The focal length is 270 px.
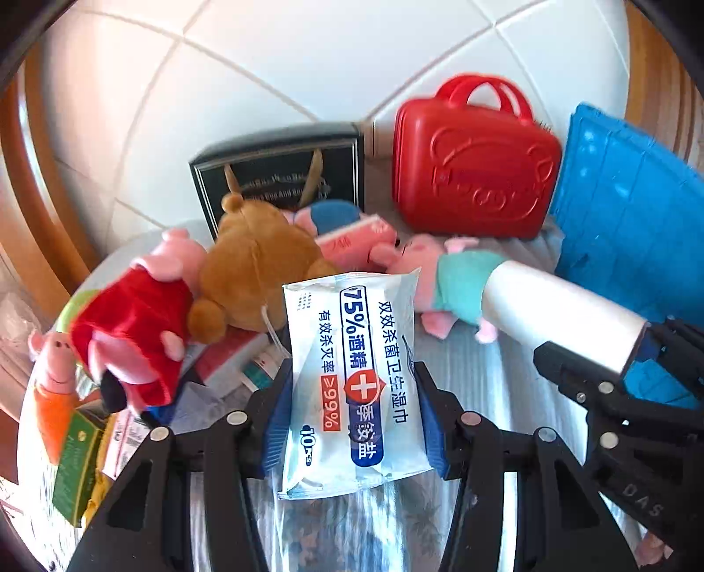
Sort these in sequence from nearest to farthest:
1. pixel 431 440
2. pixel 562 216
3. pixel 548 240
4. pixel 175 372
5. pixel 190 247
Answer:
pixel 431 440
pixel 175 372
pixel 190 247
pixel 562 216
pixel 548 240

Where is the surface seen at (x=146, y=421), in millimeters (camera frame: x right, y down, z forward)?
(-163, 99, 153)

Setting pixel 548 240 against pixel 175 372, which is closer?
pixel 175 372

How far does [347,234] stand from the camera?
0.310 metres

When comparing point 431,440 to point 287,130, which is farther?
point 287,130

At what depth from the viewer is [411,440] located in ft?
0.301

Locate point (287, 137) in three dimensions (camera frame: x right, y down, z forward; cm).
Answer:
(-9.2, -23.3, 33.8)

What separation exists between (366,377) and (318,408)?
0.076 ft

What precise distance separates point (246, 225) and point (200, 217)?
16.32 inches

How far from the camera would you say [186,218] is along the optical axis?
0.522m

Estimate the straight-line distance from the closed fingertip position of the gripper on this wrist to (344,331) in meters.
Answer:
0.023

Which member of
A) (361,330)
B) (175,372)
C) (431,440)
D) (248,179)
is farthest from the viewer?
(248,179)

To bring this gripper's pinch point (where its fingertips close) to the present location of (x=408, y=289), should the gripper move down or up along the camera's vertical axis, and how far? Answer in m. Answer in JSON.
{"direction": "up", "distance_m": 0.039}

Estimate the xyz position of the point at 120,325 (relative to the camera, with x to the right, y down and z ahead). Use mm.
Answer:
(-150, 18, 129)

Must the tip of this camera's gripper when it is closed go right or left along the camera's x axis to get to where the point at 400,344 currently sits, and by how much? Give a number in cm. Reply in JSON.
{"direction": "right", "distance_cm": 2.2}

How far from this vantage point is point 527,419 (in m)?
0.224

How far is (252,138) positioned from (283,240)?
26.5cm

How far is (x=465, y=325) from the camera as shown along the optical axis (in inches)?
12.22

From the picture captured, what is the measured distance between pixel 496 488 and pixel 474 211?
431 millimetres

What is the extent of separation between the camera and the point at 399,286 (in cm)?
13.3

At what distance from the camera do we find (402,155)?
1.157ft

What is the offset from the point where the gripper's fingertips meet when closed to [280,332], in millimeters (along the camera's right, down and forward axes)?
(-65, -1, 117)

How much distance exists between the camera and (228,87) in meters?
0.340

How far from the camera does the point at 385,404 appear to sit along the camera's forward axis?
10.1 centimetres

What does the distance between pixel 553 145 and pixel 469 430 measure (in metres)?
0.467

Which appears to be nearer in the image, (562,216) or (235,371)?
(235,371)

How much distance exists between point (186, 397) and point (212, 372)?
37 mm
